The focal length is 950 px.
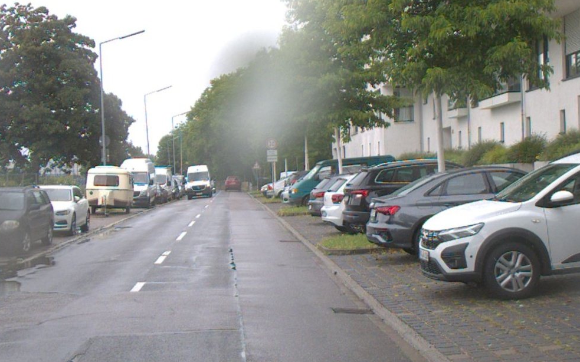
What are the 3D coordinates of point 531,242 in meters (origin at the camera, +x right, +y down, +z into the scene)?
(2.75, 0.66, 11.00)

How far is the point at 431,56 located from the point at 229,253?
19.3ft

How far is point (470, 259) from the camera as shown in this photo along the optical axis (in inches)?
433

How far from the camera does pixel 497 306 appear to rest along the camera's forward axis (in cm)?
1109

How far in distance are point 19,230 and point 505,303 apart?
13.7 metres

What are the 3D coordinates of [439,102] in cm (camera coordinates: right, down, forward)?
(277, -138, 1775)

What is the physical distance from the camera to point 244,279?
1521cm

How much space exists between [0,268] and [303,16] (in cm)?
1899

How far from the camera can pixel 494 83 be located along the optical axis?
1940 cm

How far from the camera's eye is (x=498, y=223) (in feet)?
36.4

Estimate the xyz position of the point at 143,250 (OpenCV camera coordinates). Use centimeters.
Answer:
(-345, 157, 2240)

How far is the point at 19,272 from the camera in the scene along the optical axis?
846 inches

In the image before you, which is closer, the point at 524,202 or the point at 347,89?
the point at 524,202

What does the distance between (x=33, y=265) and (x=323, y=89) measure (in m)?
15.9

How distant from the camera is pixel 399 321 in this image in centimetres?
1068

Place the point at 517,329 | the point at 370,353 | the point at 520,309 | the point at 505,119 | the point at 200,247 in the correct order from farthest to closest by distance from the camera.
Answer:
1. the point at 505,119
2. the point at 200,247
3. the point at 520,309
4. the point at 517,329
5. the point at 370,353

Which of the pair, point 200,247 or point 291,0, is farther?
point 291,0

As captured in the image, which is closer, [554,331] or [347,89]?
[554,331]

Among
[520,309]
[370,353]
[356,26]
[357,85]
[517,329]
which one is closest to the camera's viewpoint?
[370,353]

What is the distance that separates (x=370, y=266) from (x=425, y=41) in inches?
162

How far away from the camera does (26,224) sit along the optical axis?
2181 centimetres

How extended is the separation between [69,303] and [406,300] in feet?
14.5

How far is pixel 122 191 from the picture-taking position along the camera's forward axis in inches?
1747
